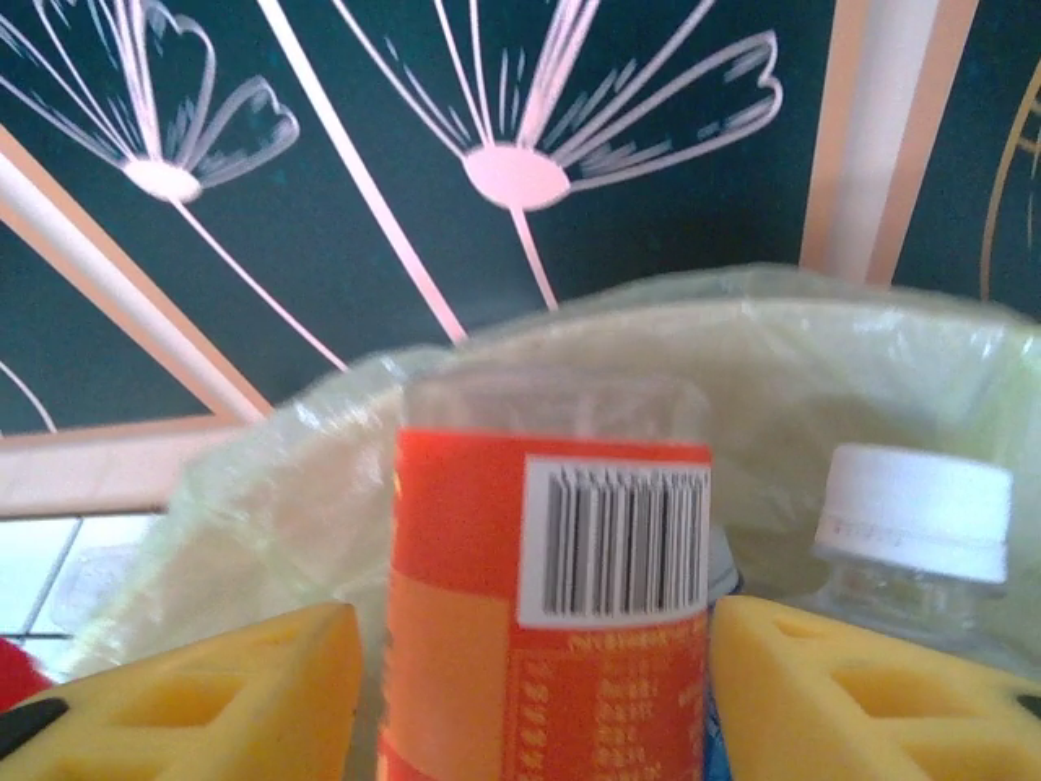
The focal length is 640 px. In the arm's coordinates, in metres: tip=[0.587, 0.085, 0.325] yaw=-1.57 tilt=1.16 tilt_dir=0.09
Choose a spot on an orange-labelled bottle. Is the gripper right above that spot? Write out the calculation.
Orange-labelled bottle: pixel (547, 552)
Going straight down, the gripper lands at: (534, 634)
Error right in the image ≈ 0.006 m
Error up in the image ≈ 0.004 m
Image right, in the arm's axes = (cos(yaw), sin(yaw)) = (cos(-1.57), sin(-1.57)) = (0.001, -1.000)
Image up, in the arm's axes = (-sin(yaw), cos(yaw)) = (1.000, 0.001)
Move = error right · image right + error up · image up = 0.006 · (0.001, -1.000) + 0.004 · (1.000, 0.001) = (0.004, -0.006) m
New position = tip + move = (0.587, 0.085) + (0.004, -0.006) = (0.591, 0.079) m
Length of the move = √(0.004² + (-0.006)²) = 0.007 m
Lined up (within 0.02 m)? 0.007 < 0.02, so yes
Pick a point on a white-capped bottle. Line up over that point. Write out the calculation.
White-capped bottle: pixel (911, 519)
Going straight down, the gripper lands at: (534, 634)
Error right in the image ≈ 0.067 m
Error up in the image ≈ 0.026 m
Image right, in the arm's axes = (cos(yaw), sin(yaw)) = (cos(-1.57), sin(-1.57)) = (0.001, -1.000)
Image up, in the arm's axes = (-sin(yaw), cos(yaw)) = (1.000, 0.001)
Move = error right · image right + error up · image up = 0.067 · (0.001, -1.000) + 0.026 · (1.000, 0.001) = (0.026, -0.067) m
New position = tip + move = (0.587, 0.085) + (0.026, -0.067) = (0.613, 0.018) m
Length of the move = √(0.026² + (-0.067)²) = 0.072 m
Already lined up (within 0.02 m)? 0.072 ≥ 0.02, so no
